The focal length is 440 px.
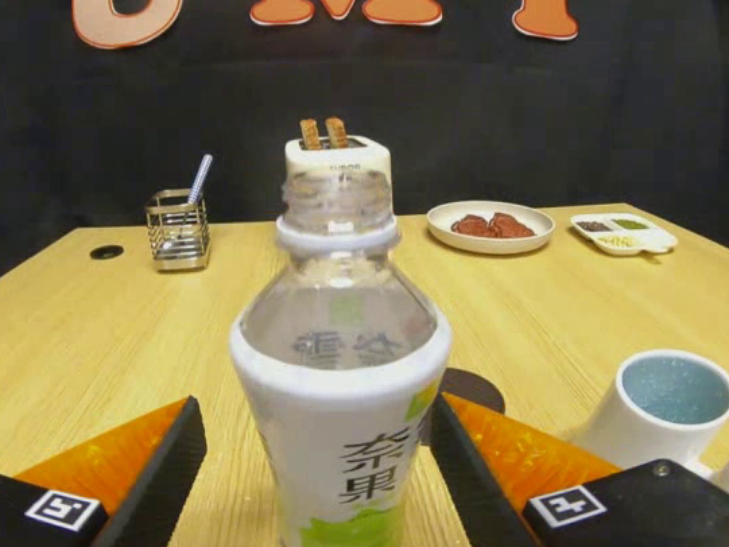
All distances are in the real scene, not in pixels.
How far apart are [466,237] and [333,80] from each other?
38.7cm

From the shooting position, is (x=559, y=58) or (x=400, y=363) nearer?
(x=400, y=363)

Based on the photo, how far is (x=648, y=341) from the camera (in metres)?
0.354

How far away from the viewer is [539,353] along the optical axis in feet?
1.183

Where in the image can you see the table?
(12, 365)

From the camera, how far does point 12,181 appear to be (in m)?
0.659

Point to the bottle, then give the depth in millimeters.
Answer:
(340, 392), 99 millimeters

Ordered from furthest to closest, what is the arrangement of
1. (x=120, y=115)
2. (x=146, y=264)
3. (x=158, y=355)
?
(x=120, y=115)
(x=146, y=264)
(x=158, y=355)

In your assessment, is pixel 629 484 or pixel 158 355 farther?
pixel 158 355

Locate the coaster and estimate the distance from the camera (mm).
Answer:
(473, 388), 321 mm

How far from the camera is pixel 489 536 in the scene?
0.284 ft

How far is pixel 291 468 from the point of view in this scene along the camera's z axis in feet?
0.388

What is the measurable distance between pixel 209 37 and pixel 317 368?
0.752m

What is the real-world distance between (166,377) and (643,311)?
1.525 ft

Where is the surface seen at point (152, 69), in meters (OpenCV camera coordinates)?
(-0.368, -0.405, 0.631)

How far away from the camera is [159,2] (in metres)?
0.574

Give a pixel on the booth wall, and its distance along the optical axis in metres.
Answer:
(322, 96), 0.691 metres

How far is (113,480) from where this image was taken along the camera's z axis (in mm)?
88

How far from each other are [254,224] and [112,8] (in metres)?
0.545

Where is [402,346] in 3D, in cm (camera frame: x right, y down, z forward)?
(0.9, 2.1, 10.7)

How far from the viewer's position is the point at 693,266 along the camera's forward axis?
49.5 cm
